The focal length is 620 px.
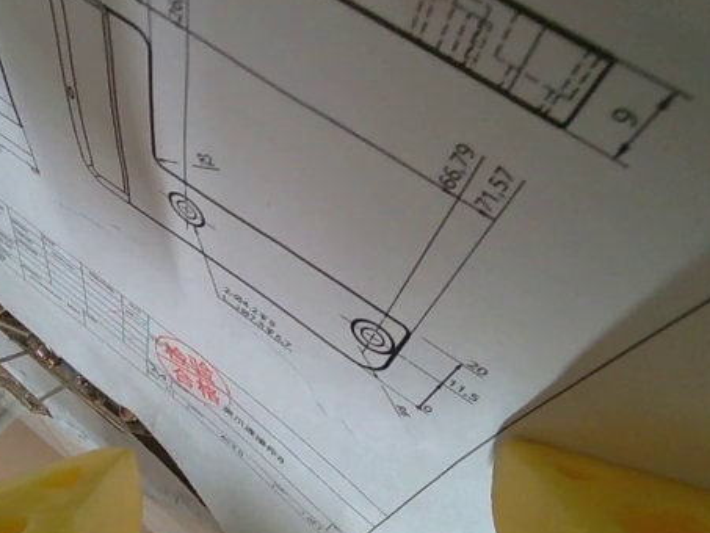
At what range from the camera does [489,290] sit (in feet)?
0.24

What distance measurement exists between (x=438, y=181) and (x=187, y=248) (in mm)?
58

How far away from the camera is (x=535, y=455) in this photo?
0.09m

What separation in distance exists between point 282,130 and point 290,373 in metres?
0.06

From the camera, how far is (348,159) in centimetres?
7.1

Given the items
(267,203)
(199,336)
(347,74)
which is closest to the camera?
(347,74)

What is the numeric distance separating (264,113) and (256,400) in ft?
0.26

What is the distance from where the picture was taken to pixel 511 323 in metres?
0.07

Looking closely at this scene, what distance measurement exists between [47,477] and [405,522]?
0.08m

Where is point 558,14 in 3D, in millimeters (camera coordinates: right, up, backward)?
(16, 19, -48)

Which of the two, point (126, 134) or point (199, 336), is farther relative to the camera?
point (199, 336)

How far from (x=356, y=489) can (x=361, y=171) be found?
3.35 inches

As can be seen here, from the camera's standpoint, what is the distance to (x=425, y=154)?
2.53 inches

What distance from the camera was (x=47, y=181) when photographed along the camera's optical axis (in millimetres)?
122

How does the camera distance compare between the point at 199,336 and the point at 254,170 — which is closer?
the point at 254,170

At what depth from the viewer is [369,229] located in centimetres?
7.7

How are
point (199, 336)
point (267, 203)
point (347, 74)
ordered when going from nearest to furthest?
point (347, 74) → point (267, 203) → point (199, 336)

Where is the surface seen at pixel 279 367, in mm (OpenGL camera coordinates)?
(-14, -19, -118)

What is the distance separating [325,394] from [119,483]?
42 mm

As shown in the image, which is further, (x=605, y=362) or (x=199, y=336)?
(x=199, y=336)

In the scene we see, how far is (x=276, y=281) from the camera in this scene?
98 millimetres

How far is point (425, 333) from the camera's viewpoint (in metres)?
0.09

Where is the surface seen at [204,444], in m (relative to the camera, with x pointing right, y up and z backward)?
(-0.044, -0.052, -0.178)
